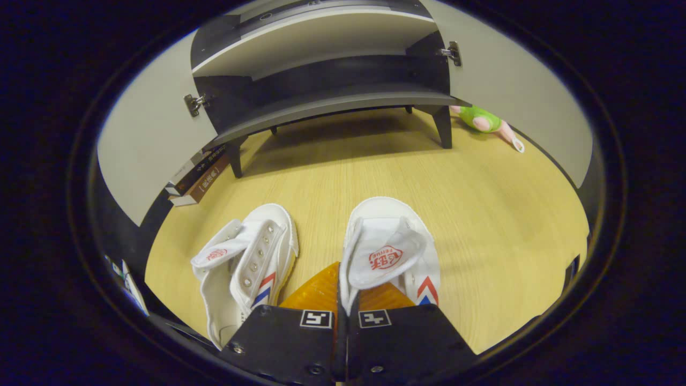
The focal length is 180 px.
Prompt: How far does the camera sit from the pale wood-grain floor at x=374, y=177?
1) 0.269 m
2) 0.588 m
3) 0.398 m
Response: 1)

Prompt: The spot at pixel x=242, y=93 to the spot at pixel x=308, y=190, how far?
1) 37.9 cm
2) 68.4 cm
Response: 1)

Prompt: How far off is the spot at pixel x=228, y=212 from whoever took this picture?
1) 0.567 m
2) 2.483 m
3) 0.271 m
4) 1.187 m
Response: 3)

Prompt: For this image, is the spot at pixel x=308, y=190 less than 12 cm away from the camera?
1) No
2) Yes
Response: 1)

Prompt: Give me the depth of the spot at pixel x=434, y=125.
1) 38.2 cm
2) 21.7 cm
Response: 1)

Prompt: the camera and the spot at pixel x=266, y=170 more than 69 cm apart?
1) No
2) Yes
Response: 1)

